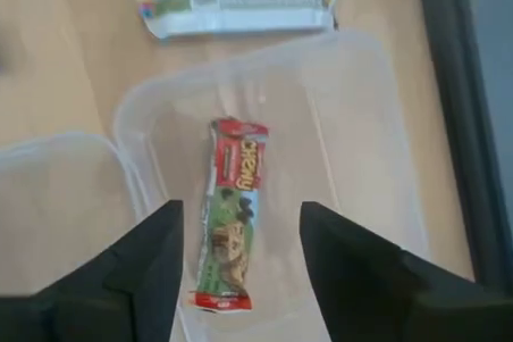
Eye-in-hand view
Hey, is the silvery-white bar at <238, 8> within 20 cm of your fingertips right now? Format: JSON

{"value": true}

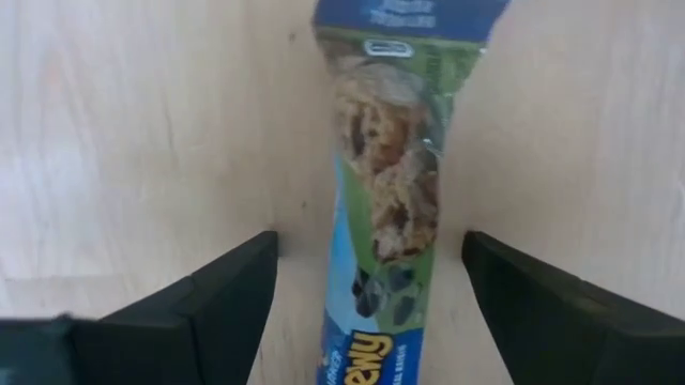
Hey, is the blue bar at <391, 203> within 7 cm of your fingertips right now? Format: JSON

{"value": true}

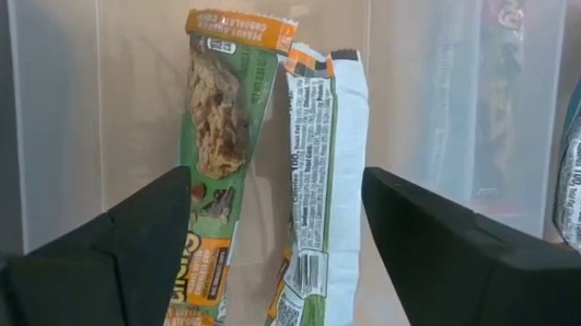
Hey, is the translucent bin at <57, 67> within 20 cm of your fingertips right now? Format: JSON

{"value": true}

